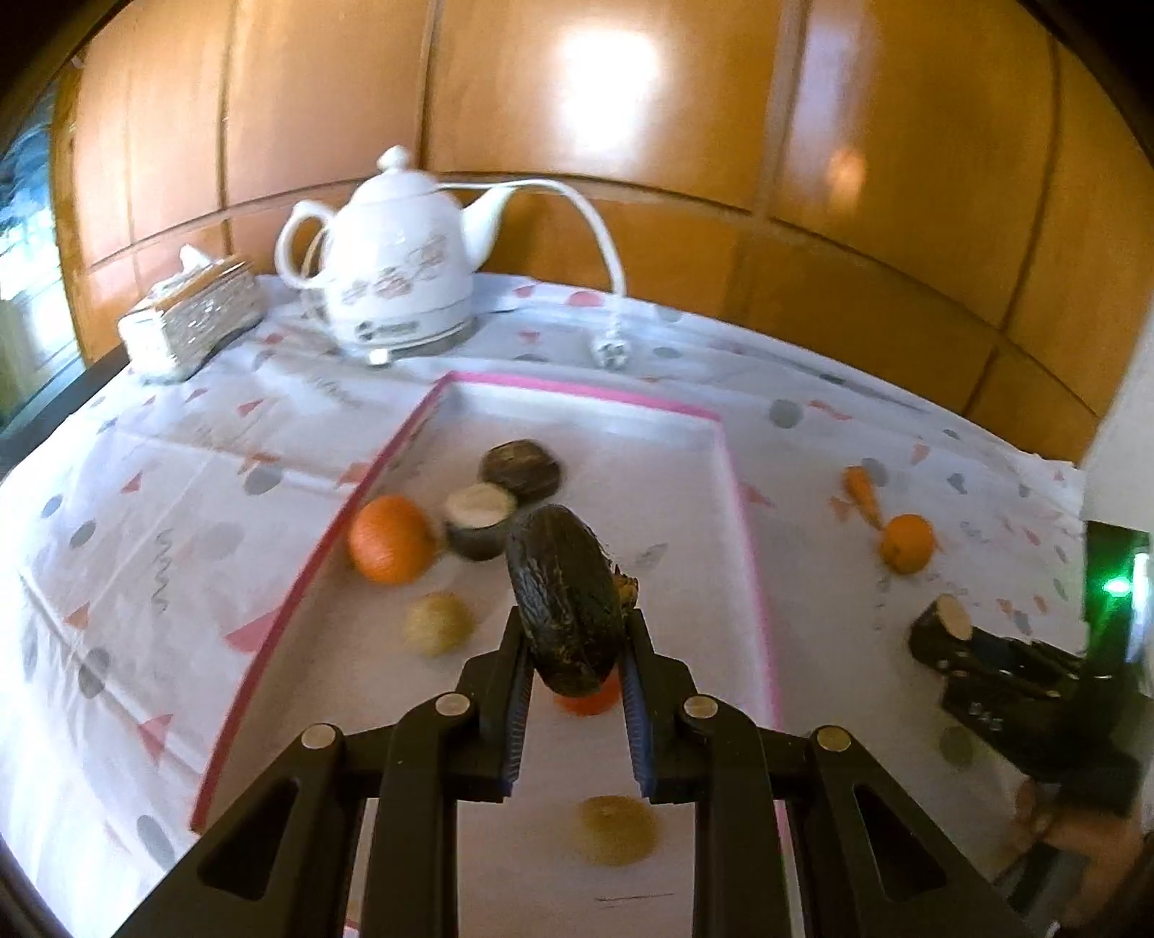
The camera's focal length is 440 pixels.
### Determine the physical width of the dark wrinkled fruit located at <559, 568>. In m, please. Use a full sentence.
Edge to edge, the dark wrinkled fruit located at <559, 568> spans 0.023 m.

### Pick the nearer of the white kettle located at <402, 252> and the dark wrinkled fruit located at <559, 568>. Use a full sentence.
Of the two, the white kettle located at <402, 252> and the dark wrinkled fruit located at <559, 568>, the one nearest the camera is the dark wrinkled fruit.

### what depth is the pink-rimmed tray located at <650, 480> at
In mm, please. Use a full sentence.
The depth of the pink-rimmed tray located at <650, 480> is 266 mm.

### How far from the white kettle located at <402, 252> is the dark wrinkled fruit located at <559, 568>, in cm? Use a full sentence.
The real-world distance between the dark wrinkled fruit located at <559, 568> and the white kettle located at <402, 252> is approximately 33.0 cm.

